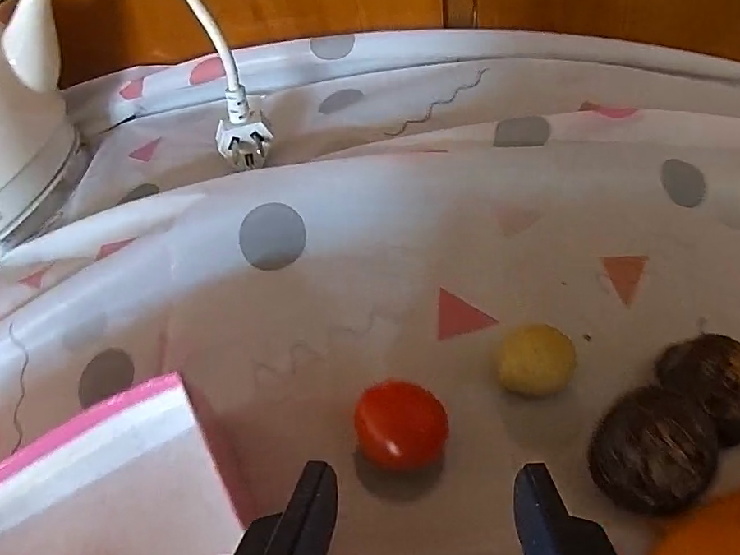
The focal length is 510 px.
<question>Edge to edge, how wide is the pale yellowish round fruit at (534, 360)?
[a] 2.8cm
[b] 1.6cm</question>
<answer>a</answer>
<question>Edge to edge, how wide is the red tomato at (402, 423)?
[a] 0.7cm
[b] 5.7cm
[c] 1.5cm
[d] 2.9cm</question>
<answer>d</answer>
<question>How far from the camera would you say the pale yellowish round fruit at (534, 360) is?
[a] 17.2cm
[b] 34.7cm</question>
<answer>a</answer>
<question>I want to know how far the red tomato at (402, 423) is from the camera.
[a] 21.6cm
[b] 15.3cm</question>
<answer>b</answer>
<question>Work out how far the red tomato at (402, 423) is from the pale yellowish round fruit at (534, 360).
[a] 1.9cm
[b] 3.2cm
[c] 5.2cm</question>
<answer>c</answer>
